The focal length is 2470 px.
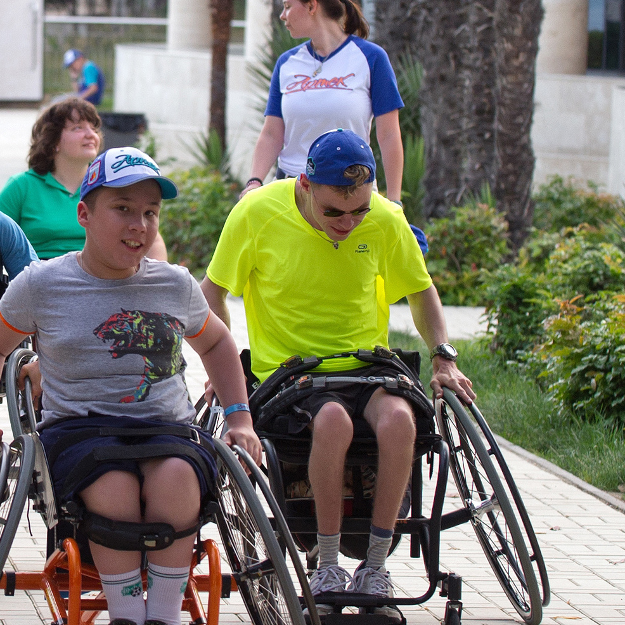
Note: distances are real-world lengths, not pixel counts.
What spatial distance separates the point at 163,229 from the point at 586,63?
12126mm

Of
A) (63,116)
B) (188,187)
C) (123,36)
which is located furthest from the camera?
(123,36)

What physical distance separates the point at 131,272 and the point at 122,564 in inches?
35.4

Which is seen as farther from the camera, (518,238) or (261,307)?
(518,238)

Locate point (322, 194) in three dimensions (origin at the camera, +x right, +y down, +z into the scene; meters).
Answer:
(0.03, -0.36, 7.57)

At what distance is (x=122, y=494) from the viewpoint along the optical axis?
6.09 meters

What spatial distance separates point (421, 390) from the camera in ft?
25.1

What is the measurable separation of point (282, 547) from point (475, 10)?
1540cm

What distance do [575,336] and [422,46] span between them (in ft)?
32.3

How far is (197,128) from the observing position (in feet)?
127

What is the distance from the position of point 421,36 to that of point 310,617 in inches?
673

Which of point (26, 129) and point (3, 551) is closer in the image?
point (3, 551)

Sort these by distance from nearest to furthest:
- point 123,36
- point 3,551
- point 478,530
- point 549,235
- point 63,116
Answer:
point 3,551
point 478,530
point 63,116
point 549,235
point 123,36

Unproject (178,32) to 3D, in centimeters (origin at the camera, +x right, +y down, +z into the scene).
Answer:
(-237, -495, 4372)

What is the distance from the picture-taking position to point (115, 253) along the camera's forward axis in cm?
641

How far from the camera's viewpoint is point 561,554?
9.33m

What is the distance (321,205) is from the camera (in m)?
7.63

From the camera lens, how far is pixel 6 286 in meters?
9.02

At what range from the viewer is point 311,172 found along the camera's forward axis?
298 inches

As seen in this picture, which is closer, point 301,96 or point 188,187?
point 301,96

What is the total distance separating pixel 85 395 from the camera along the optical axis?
6495 mm

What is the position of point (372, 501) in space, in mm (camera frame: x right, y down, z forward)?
(190, 599, 7845)

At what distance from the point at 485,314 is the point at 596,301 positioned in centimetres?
205
